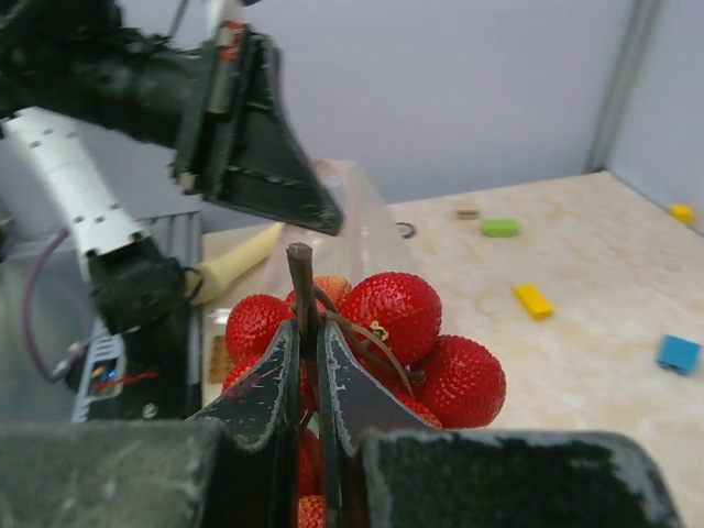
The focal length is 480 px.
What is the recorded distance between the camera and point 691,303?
59.3cm

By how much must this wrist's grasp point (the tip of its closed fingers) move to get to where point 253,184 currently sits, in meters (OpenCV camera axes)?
(-0.047, -0.069, 0.136)

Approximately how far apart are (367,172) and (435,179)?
0.13 m

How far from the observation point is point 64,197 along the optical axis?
453 millimetres

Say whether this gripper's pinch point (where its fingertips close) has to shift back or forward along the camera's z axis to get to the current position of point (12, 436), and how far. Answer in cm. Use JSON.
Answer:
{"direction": "back", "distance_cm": 11.7}

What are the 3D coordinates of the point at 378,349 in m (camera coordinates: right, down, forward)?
(0.009, 0.029, 0.162)

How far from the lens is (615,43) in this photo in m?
0.78

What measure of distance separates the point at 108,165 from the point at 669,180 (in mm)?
883

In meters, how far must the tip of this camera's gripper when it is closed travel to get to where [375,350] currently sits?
0.03

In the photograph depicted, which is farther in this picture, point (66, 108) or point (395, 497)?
point (66, 108)

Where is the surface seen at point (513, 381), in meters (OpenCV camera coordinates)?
(0.168, 0.123, 0.505)

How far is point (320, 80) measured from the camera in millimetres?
704

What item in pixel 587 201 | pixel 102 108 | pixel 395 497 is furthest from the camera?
pixel 587 201

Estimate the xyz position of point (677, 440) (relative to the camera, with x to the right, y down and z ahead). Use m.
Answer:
(0.299, 0.163, 0.449)

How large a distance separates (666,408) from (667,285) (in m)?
0.20

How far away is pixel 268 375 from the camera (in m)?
0.10

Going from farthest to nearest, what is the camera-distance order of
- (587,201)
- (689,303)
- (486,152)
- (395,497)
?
(486,152), (587,201), (689,303), (395,497)

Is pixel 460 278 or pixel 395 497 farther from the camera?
pixel 460 278

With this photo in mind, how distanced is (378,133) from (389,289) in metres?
0.65

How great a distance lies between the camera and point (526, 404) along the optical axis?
0.48m

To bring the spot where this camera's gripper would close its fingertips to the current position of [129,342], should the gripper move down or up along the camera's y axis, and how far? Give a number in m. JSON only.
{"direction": "down", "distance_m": 0.061}

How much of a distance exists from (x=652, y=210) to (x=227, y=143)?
0.72 metres

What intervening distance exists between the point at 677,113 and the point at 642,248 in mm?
229

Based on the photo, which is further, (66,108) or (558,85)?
(558,85)

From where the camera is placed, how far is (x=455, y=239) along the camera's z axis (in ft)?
2.31

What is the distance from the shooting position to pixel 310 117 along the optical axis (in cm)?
73.3

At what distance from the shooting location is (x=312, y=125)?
74.4 cm
